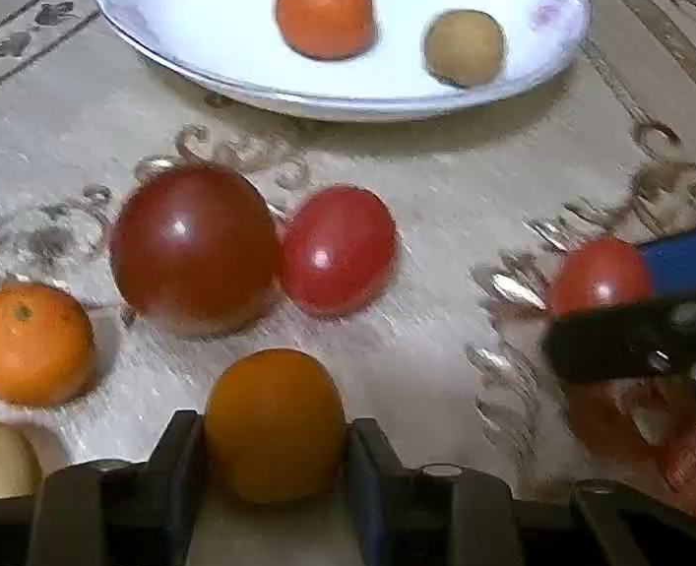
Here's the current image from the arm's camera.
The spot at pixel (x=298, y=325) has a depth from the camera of 0.19 m.
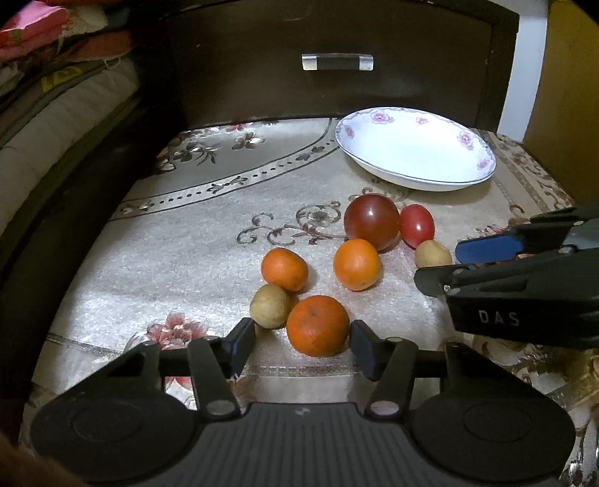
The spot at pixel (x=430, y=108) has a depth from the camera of 0.33 m.
